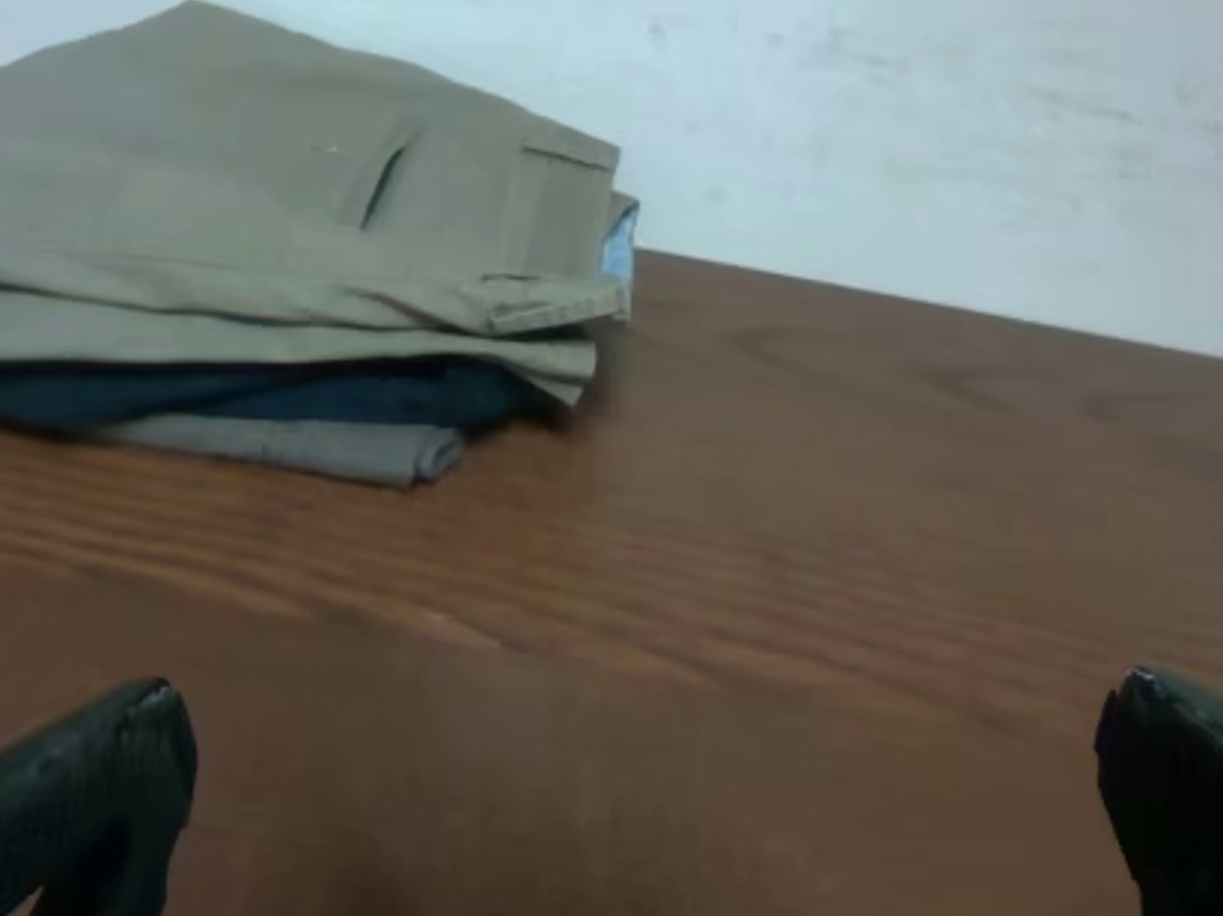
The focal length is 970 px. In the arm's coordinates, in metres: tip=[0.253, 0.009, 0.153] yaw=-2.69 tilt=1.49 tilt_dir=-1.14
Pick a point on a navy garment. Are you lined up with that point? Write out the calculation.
Navy garment: at (200, 394)
Where the gripper would land if lowered vertically: below the image
Offset right in the image ~ -0.140 m
Offset up in the image ~ 0.237 m
Image right, in the arm's axes = (cos(yaw), sin(yaw)) = (cos(-2.69), sin(-2.69)) = (-0.900, -0.436)
Image up, in the arm's axes = (-sin(yaw), cos(yaw)) = (0.436, -0.900)
Move = offset right * image right + offset up * image up = -0.140 * (-0.900, -0.436) + 0.237 * (0.436, -0.900) = (0.229, -0.152) m
New position = tip + move = (0.253, 0.009) + (0.229, -0.152) = (0.482, -0.143) m
Distance to move = sqrt(0.229**2 + (-0.152)**2) = 0.275 m
Lined up (within 0.02 m)? 0.275 >= 0.02, so no
